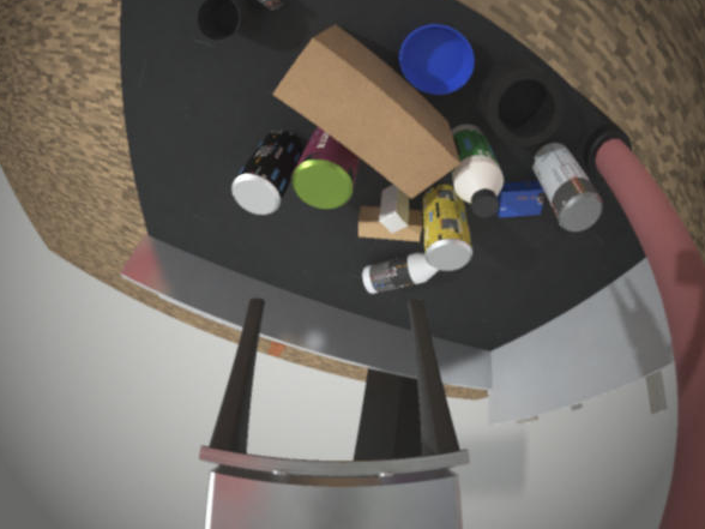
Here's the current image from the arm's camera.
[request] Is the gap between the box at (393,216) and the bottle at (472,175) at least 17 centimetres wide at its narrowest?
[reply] No.
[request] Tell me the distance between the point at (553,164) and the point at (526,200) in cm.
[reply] 9
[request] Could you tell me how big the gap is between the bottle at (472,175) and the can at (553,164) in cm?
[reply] 8
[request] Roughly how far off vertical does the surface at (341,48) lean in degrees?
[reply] 0
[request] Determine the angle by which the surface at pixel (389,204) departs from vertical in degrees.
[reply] 0
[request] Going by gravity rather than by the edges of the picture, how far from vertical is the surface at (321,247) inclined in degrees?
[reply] 90
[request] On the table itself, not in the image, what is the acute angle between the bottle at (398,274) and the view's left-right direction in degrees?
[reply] 33
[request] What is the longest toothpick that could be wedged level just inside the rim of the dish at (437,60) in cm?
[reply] 8
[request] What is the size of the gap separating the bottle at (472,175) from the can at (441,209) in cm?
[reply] 4
